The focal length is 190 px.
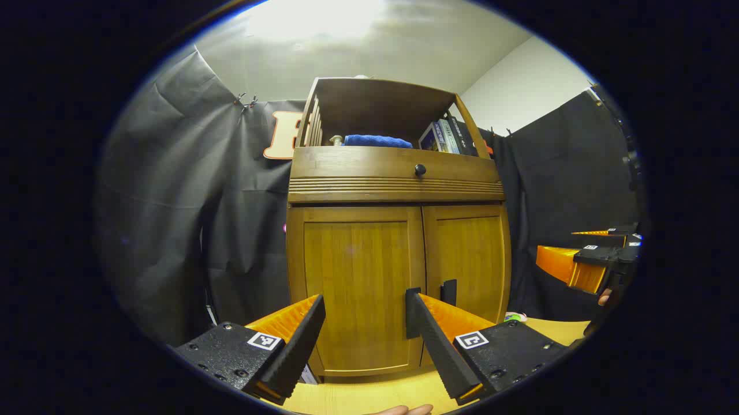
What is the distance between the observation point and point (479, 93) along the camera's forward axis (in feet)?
4.68

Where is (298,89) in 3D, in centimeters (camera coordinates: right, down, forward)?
(-71.9, -139.9, 140.2)

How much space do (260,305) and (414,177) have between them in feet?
2.61

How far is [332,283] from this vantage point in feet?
1.06

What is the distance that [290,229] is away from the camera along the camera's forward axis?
33.5 centimetres

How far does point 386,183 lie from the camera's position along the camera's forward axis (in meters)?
0.38

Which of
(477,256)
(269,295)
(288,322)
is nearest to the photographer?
(288,322)

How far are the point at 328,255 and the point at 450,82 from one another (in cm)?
245.5

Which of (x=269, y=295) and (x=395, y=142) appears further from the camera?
(x=269, y=295)

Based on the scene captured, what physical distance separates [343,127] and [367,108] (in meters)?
0.17

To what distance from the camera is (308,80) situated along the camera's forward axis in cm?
133.4

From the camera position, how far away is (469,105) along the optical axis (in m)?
1.63

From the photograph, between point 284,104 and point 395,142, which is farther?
point 284,104

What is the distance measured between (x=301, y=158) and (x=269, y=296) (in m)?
0.66

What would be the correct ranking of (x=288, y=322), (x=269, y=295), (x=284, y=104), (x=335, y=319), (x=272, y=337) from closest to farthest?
(x=272, y=337) → (x=288, y=322) → (x=335, y=319) → (x=269, y=295) → (x=284, y=104)

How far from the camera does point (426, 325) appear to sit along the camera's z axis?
99mm

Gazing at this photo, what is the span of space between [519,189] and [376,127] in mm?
1061

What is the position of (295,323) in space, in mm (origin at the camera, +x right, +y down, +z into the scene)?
(-47, 84, 92)

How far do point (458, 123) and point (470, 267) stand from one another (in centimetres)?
67.5

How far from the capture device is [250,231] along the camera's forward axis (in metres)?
0.65

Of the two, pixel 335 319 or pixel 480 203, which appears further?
pixel 480 203

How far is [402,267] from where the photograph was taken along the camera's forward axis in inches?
13.80

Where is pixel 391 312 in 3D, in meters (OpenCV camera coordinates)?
(0.048, 0.241, 0.325)
